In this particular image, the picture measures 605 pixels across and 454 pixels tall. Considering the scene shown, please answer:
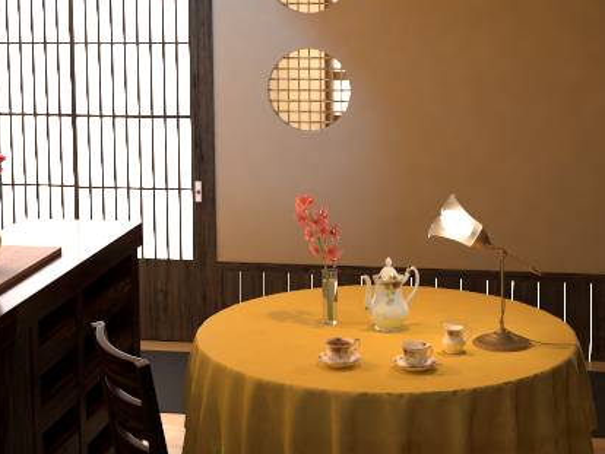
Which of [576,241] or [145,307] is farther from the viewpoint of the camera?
[145,307]

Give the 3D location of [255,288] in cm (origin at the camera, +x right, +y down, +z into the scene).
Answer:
(-25, 31, 673)

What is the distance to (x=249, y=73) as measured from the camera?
21.4 ft

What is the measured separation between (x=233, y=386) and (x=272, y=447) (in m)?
0.23

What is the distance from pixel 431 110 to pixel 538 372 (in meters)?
2.52

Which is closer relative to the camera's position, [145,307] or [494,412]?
[494,412]

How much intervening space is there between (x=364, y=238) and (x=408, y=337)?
7.00 feet

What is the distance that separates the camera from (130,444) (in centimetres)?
354

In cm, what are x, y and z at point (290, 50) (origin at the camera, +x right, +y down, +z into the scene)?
(-6, -89, 646)

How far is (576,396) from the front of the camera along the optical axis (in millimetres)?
4278

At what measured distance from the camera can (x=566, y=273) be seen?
6.44 meters

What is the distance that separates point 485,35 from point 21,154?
3882 millimetres

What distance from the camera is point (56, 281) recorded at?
4180 millimetres

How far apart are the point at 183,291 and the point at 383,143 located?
1.32 metres

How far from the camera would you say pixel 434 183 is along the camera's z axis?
647 centimetres

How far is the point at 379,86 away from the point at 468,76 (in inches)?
17.4

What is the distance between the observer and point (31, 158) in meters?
8.87

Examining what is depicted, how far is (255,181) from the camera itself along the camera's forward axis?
6.63 meters

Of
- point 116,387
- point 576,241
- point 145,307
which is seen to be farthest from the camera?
point 145,307

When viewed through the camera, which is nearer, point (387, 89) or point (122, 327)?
point (122, 327)

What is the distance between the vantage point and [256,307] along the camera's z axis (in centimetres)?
488

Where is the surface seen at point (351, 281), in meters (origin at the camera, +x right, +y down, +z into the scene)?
(0.25, 0.27, 6.64)

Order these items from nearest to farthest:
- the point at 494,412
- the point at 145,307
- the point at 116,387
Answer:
the point at 116,387 < the point at 494,412 < the point at 145,307
